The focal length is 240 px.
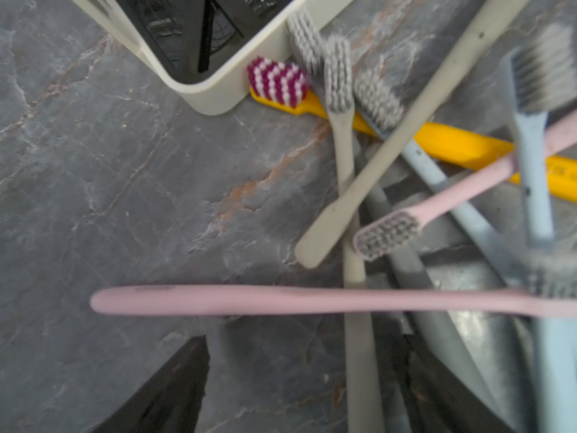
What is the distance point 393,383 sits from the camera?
0.096 m

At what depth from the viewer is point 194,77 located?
0.310ft

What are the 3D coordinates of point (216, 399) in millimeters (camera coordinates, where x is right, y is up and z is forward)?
(-31, -74, 107)

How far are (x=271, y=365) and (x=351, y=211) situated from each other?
0.070m

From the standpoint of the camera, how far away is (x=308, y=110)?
3.95 inches

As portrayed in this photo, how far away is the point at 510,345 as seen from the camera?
8.9 centimetres

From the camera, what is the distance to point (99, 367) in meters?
0.116

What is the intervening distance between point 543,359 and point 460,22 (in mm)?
119

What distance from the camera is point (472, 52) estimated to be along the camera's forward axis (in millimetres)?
80

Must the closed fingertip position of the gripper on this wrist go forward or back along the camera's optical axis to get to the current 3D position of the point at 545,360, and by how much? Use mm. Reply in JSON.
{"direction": "back", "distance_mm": 20}

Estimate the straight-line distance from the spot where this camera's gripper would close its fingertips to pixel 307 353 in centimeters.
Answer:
0.8

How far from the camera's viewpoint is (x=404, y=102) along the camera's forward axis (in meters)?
0.098

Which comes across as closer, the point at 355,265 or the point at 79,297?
the point at 355,265

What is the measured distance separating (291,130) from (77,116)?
0.106 metres

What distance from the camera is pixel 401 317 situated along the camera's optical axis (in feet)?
0.313

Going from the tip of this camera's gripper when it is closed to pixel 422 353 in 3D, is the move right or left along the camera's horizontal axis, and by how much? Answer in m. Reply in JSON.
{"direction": "right", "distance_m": 0.043}

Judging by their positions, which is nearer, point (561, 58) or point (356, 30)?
point (561, 58)

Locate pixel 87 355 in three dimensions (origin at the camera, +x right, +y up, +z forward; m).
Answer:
(-0.093, -0.060, 0.117)

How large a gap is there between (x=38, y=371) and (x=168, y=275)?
8.0 cm

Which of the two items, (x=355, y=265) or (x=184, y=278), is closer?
(x=355, y=265)

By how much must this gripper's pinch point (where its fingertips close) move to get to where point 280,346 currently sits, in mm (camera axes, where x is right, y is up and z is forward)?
(-7, -2, 7)

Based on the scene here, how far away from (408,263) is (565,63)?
68 mm

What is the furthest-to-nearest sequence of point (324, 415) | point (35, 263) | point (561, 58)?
point (35, 263) > point (324, 415) > point (561, 58)

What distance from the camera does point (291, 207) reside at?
0.340ft

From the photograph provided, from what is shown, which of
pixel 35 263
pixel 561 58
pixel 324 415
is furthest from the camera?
pixel 35 263

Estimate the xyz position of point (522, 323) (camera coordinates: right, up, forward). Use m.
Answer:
(0.088, -0.038, 0.089)
